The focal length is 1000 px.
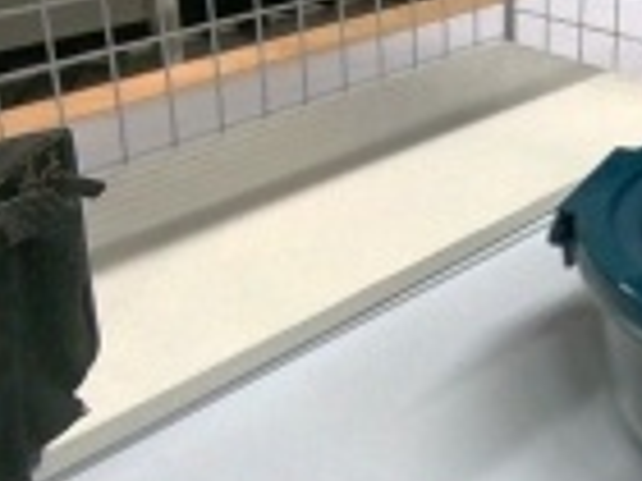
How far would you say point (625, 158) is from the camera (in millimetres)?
323

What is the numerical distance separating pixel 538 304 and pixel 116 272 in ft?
0.513

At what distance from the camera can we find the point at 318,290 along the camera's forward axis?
0.367m

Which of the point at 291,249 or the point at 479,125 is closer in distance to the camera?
the point at 291,249

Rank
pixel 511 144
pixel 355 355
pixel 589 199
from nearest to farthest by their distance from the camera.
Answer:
pixel 589 199 → pixel 355 355 → pixel 511 144

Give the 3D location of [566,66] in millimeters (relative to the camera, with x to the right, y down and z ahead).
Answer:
(140, -99, 550)

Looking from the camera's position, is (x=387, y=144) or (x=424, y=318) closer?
(x=424, y=318)

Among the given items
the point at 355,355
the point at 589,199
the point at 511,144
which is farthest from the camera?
the point at 511,144

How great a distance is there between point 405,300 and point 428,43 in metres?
0.266

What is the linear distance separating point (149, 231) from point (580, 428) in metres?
0.191

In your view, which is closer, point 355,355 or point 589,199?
point 589,199

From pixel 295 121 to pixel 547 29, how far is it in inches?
8.25

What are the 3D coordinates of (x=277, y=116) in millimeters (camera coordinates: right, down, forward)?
(-21, -63, 508)

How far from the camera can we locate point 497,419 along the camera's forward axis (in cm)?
31.7

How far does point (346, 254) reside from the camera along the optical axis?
387mm

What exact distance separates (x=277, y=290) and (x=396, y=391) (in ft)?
0.204

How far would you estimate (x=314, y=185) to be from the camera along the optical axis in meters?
0.439

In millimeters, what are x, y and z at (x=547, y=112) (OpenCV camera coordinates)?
(115, -65, 494)

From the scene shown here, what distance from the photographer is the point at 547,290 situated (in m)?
0.378

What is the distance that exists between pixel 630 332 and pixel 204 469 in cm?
13.2

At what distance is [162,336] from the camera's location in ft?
1.146

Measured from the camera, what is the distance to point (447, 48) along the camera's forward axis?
58.2 cm

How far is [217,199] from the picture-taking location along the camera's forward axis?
0.433 meters
